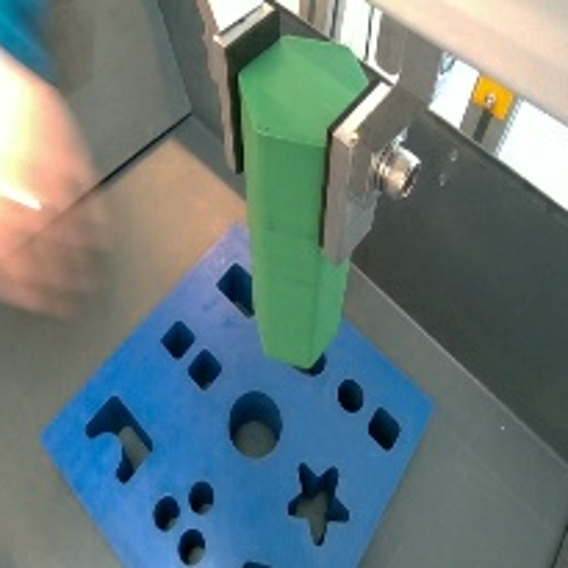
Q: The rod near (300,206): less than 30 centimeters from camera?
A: Yes
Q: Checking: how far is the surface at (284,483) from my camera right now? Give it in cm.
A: 32.9 centimeters
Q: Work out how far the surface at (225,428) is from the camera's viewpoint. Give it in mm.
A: 344 millimeters
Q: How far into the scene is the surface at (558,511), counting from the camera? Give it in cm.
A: 38.8 centimeters
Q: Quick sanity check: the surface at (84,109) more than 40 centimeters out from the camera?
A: Yes
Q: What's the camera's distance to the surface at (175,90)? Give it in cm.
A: 55.9 centimeters
